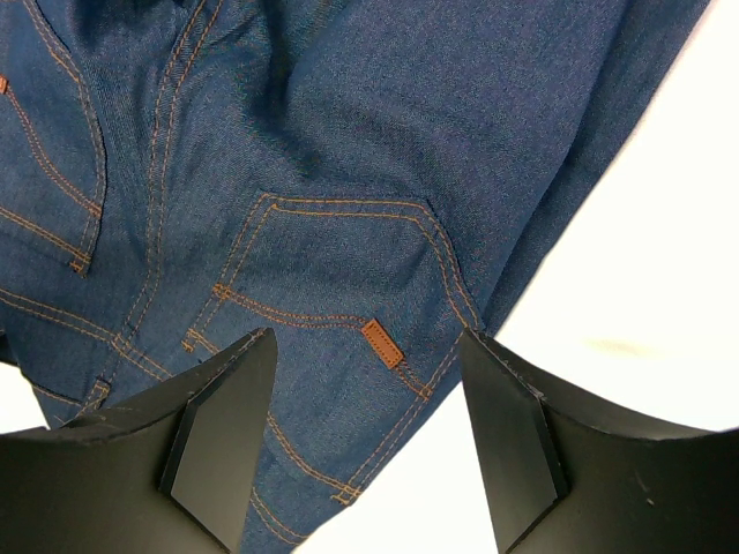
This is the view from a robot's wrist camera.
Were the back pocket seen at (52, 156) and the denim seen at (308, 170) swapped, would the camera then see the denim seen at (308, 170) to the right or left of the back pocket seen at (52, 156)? left
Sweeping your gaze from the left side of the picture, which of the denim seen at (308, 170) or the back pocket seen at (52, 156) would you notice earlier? the back pocket
